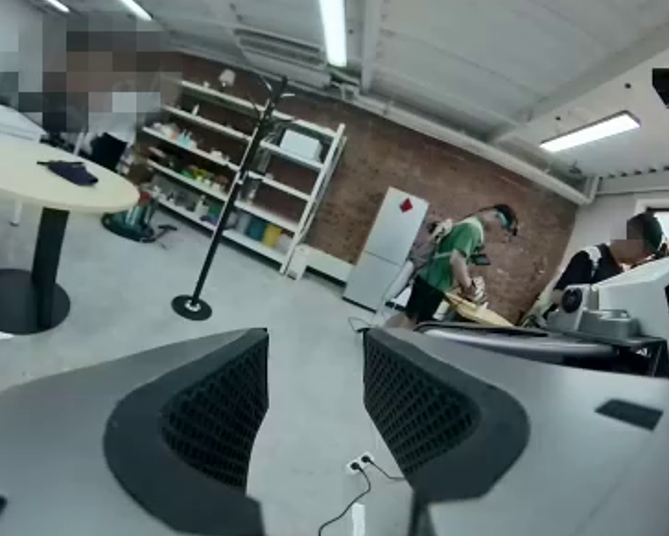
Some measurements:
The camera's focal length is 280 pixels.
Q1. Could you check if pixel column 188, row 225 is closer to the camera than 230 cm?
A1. No

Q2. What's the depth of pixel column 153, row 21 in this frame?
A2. About 305.8 cm.

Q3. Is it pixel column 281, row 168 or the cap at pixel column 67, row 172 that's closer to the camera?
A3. The cap at pixel column 67, row 172 is in front.

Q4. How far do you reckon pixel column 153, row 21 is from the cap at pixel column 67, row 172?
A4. Roughly 490.9 cm in a straight line.

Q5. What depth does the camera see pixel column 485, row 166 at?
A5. About 363.4 cm from the camera.

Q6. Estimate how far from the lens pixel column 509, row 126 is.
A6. Roughly 286.1 cm from the viewpoint.

